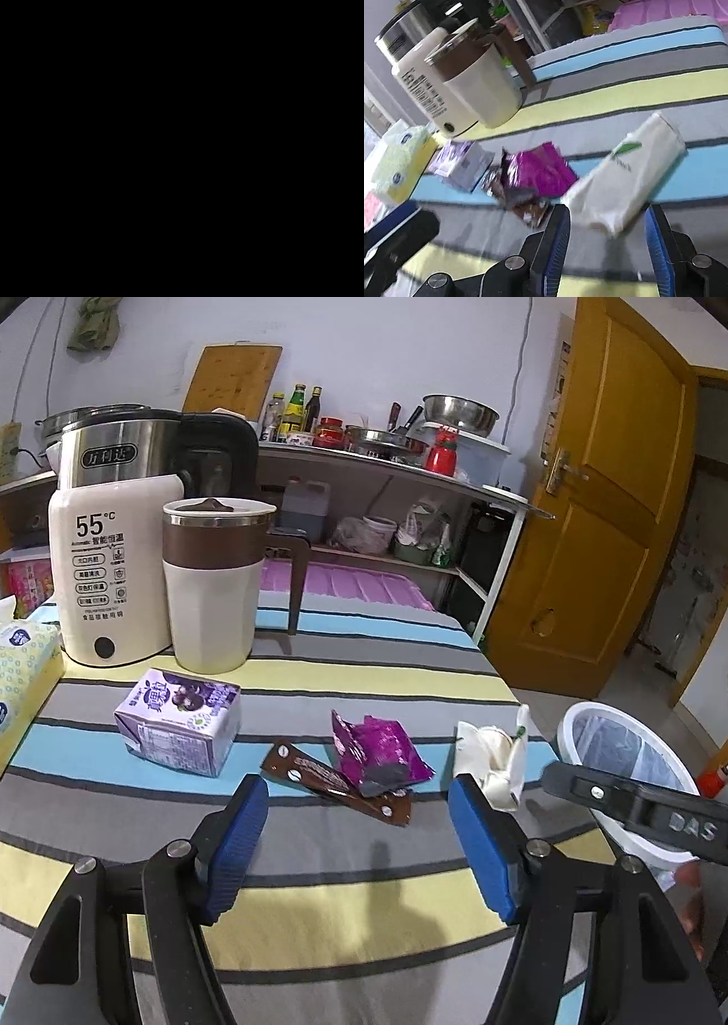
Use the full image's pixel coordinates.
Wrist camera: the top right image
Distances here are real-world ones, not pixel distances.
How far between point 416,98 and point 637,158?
0.375 meters

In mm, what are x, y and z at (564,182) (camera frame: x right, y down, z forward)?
(15, 28, 213)

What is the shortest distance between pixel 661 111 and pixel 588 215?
129 mm

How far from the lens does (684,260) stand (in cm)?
7.3

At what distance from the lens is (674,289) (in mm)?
64

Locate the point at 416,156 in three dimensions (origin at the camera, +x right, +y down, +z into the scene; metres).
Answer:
(-0.221, 0.013, 0.406)

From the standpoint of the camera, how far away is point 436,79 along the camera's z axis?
0.365 m

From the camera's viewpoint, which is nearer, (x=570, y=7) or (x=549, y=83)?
(x=549, y=83)

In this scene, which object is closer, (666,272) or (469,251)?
(666,272)

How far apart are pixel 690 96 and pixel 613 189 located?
13.4 centimetres

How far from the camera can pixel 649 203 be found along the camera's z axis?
6.74 inches

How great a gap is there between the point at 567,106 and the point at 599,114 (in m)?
0.054

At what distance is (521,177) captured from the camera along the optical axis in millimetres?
208

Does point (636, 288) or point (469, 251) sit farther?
point (469, 251)

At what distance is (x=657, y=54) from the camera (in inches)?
11.27

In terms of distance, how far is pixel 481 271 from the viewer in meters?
0.213

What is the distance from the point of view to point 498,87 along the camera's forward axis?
1.112 feet

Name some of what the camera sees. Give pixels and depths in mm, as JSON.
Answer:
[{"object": "pink-lidded box", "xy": [692, 5], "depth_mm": 717}, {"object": "white packet", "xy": [629, 177], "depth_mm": 152}]
